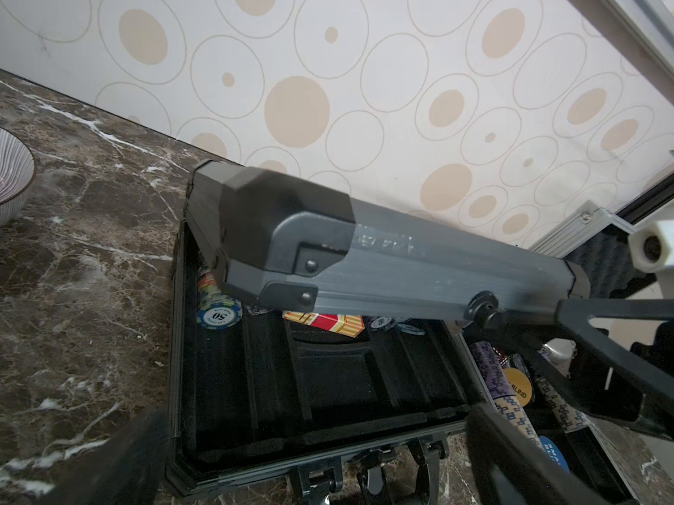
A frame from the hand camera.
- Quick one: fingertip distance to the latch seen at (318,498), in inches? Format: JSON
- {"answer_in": 6.3}
